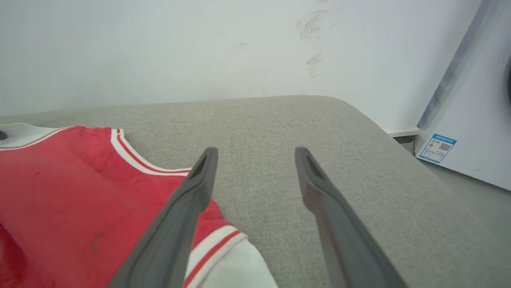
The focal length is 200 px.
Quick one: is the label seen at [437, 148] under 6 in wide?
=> Yep.
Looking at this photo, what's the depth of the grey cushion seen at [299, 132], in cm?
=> 29.5 cm.
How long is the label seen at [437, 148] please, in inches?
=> 4.2 in.
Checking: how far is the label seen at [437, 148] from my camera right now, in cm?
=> 68.4 cm.
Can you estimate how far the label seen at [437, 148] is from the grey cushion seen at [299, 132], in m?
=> 0.714 m.
